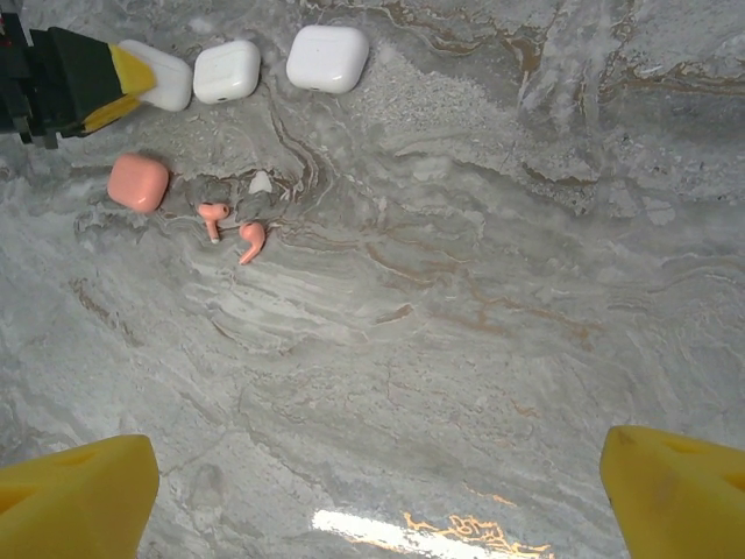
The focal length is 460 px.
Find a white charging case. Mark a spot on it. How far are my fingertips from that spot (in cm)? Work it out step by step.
Where the fingertips would meet: pixel (379, 452), depth ≈ 9.3 cm
White charging case: pixel (327, 58), depth ≈ 30.4 cm
Ahead = object depth − fingertip depth = 30.4 − 9.3 = 21.1 cm
Right of the fingertips ≈ -3.2 cm
Down from the fingertips ≈ -18.4 cm
Total distance = √(ahead² + right² + down²) = √(21.1² + (-3.2)² + (-18.4)²) = 28.2 cm
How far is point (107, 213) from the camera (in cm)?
41.4
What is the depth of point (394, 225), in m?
0.285
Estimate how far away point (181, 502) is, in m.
0.322
